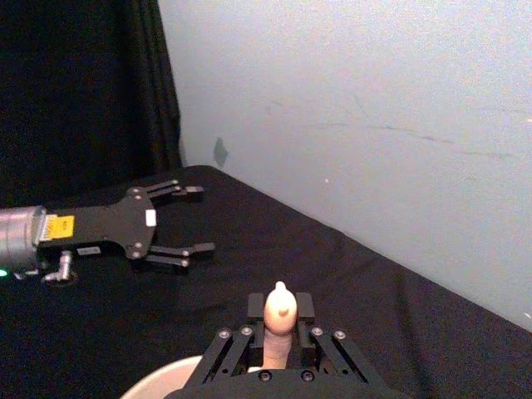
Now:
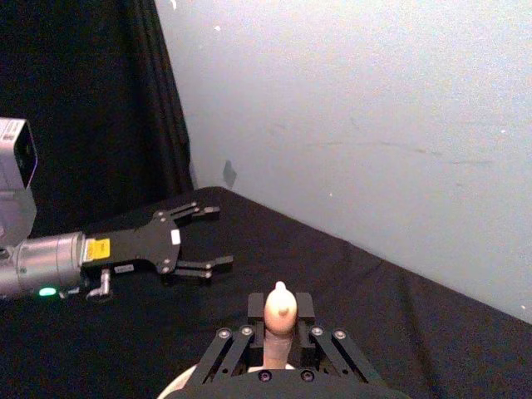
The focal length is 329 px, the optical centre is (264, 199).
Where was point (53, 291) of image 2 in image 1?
[3, 272]
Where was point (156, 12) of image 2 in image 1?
out of view
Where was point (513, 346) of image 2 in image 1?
[515, 356]
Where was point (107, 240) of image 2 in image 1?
[71, 217]
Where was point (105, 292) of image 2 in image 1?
[64, 276]
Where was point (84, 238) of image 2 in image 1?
[44, 213]
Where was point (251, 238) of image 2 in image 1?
[239, 222]
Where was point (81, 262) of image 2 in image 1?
[38, 241]
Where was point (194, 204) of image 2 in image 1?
[175, 182]
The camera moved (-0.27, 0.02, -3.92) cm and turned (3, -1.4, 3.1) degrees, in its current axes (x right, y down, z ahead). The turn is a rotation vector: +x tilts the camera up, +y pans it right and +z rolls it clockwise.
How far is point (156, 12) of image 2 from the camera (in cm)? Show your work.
In image 1: out of view, so can't triangulate
Estimated depth ≈ 84.2 cm
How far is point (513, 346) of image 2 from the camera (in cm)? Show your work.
In image 1: (515, 356)
Lens distortion: small
Without the rotation = (515, 356) rotated by (-3, 1.4, -3.1) degrees = (544, 366)
Disparity in x = 544 − 513 = 31 px
Pixels from centre = 544 − 264 = 280 px
Depth = (focal length × move right − pixels from centre × move ahead) / disparity = (329 × (-0.27) − 280 × (-3.92)) / 31 = (-88.83 − (-1097.6)) / 31 = 1008.77 / 31 = 32.5 cm
